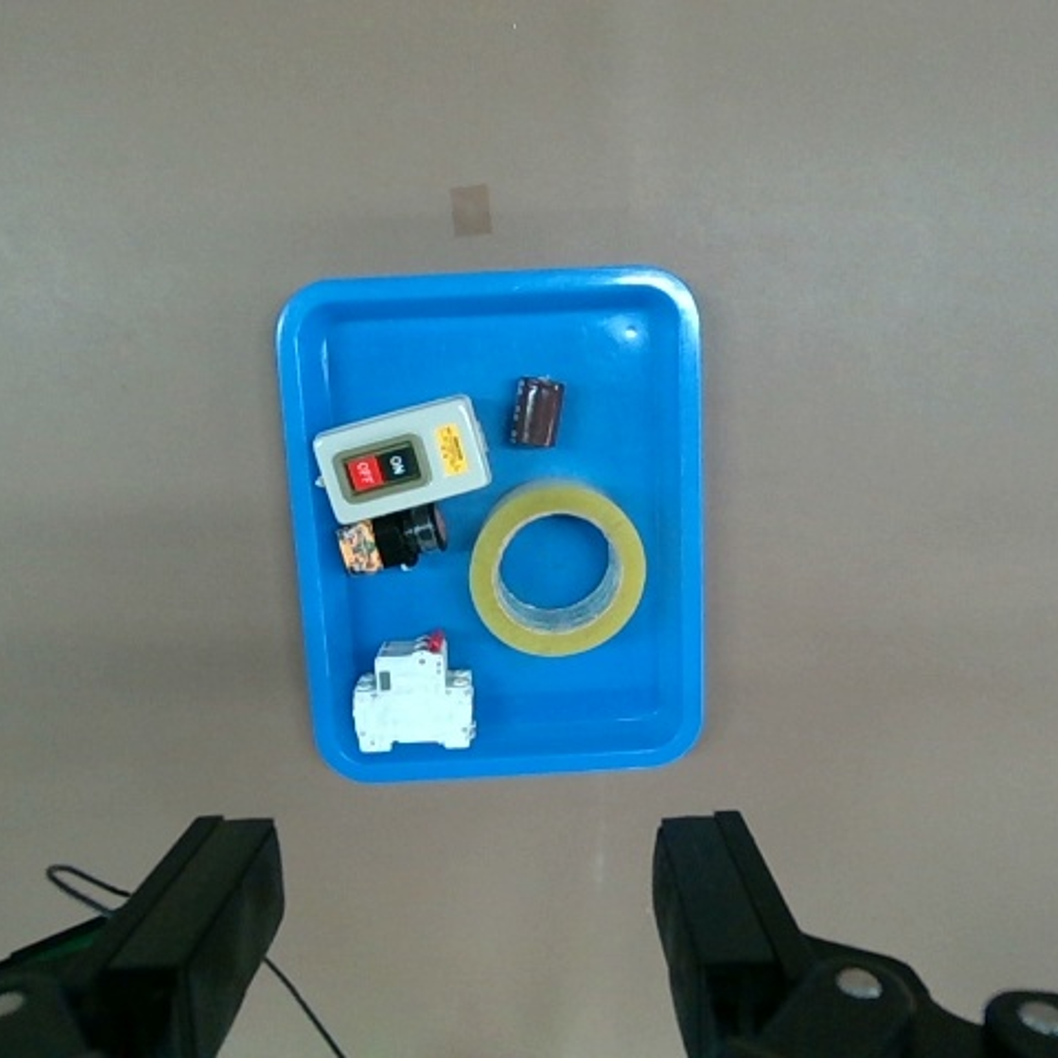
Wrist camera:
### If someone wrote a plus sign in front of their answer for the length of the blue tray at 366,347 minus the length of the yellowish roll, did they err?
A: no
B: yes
A

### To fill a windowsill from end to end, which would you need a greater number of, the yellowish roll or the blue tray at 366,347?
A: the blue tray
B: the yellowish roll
B

